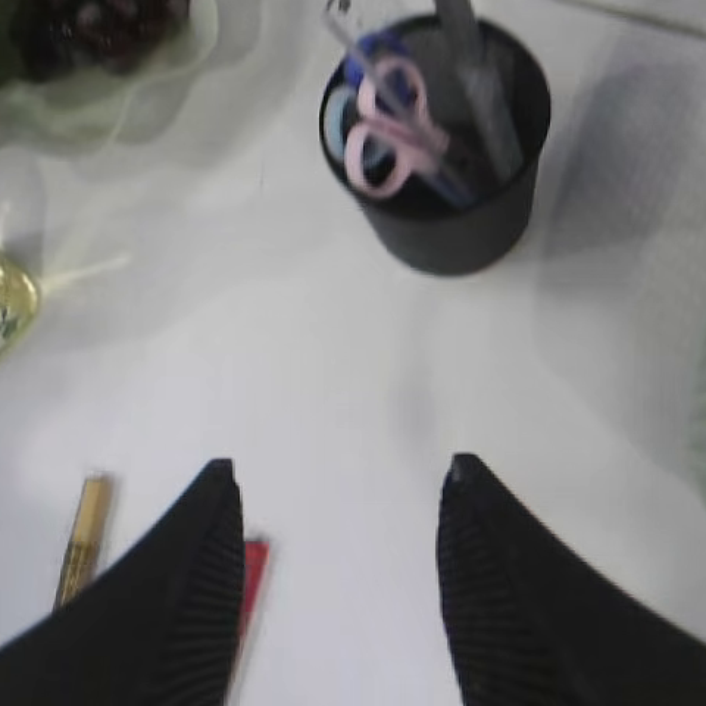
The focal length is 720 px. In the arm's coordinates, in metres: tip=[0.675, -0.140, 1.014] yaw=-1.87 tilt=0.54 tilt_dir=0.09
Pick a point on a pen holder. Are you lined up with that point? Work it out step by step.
Pen holder: pixel (439, 239)
Spot straight below the gripper: (432, 409)
Offset right in the image ≈ 0.008 m
Offset up in the image ≈ 0.068 m
Image right, in the arm's axes = (cos(yaw), sin(yaw)) = (cos(-1.87), sin(-1.87)) = (-0.295, -0.956)
Image up, in the arm's axes = (-sin(yaw), cos(yaw)) = (0.956, -0.295)
Move = offset right * image right + offset up * image up = 0.008 * (-0.295, -0.956) + 0.068 * (0.956, -0.295) = (0.063, -0.028) m
Goal = tip + move = (0.675, -0.140) + (0.063, -0.028) = (0.738, -0.168) m
Length of the move = sqrt(0.063^2 + (-0.028)^2) = 0.069 m
Lined up (within 0.02 m)? 0.069 >= 0.02, so no
